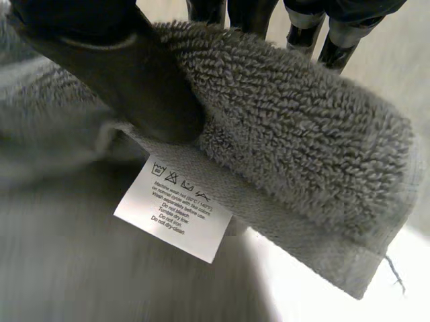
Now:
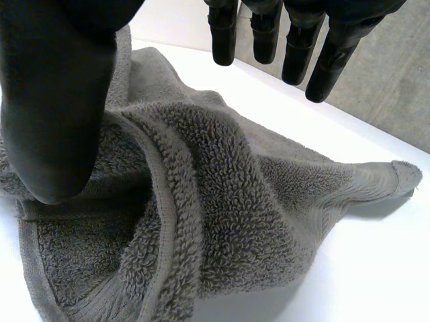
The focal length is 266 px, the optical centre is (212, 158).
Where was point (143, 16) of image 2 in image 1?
out of view
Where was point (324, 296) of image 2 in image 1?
out of view
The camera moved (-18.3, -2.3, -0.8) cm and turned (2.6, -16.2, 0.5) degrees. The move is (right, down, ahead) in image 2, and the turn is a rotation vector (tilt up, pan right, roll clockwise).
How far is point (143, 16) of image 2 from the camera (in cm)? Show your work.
Same point in image 1: out of view, so can't triangulate
Estimated depth: about 75.9 cm
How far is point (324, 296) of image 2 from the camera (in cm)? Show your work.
Same point in image 1: out of view, so can't triangulate
Estimated depth: about 16.1 cm
